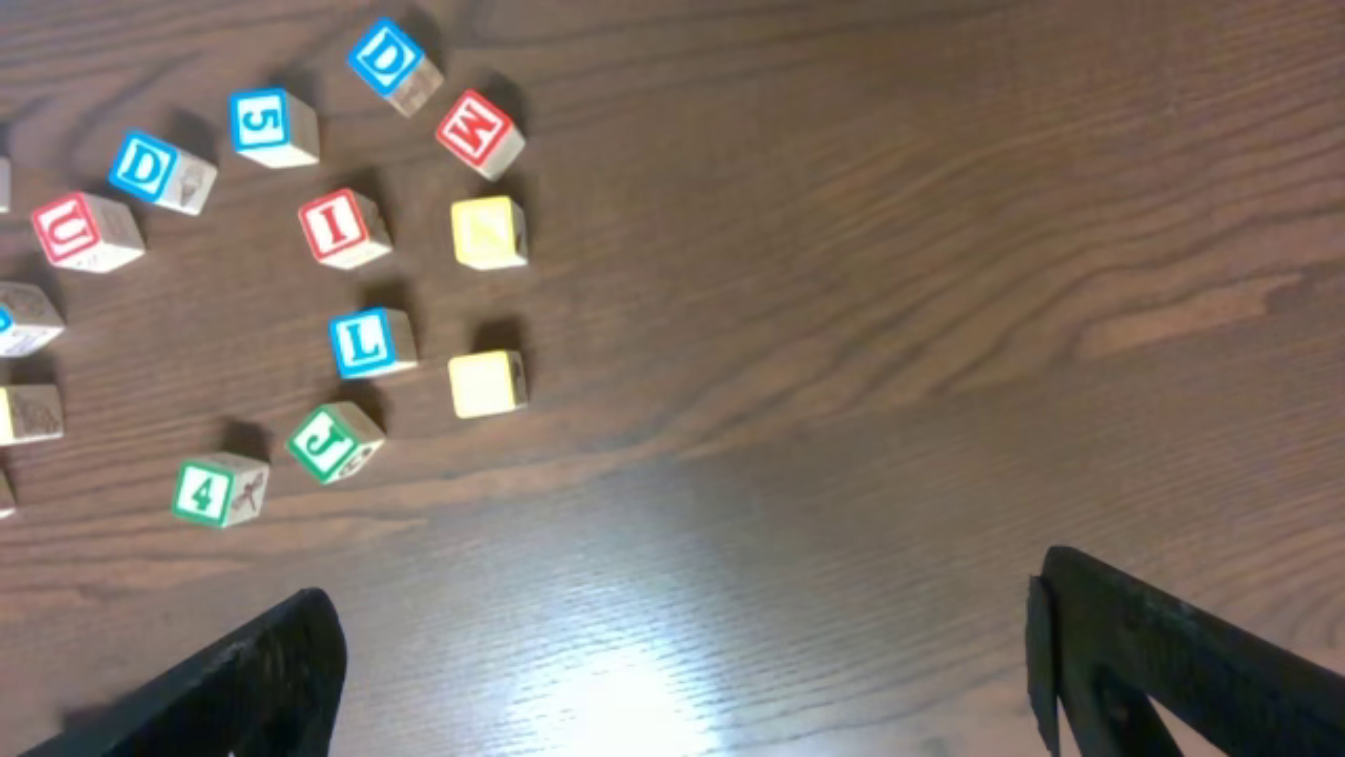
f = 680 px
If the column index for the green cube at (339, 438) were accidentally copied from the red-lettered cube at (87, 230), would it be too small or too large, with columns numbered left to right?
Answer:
too small
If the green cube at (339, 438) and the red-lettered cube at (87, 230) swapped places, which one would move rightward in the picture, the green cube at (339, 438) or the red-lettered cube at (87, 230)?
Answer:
the red-lettered cube
